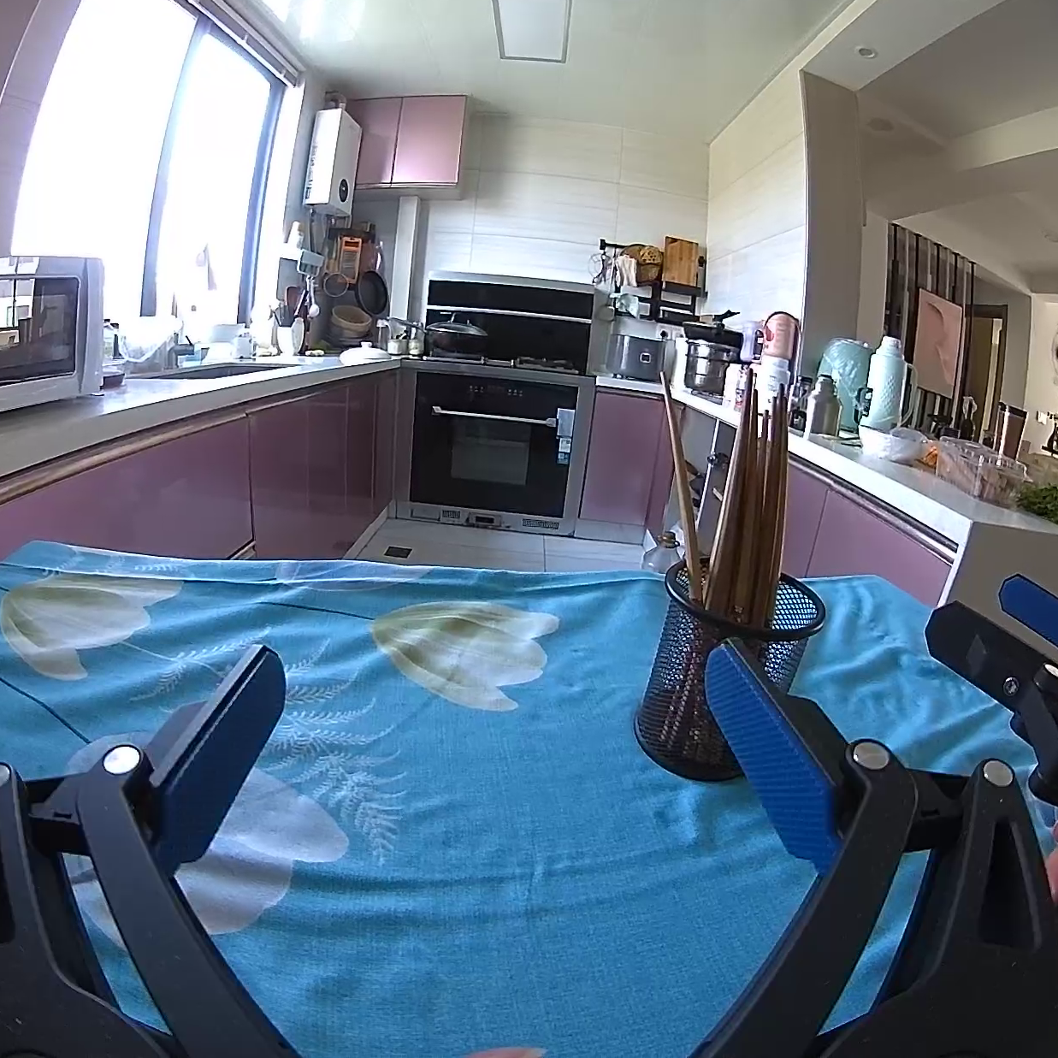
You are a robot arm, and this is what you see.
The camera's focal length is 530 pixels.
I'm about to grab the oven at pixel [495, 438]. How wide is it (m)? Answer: 0.901 m
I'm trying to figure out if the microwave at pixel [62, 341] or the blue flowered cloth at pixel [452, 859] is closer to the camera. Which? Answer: the blue flowered cloth
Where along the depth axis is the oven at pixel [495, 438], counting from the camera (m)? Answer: 2.494 m
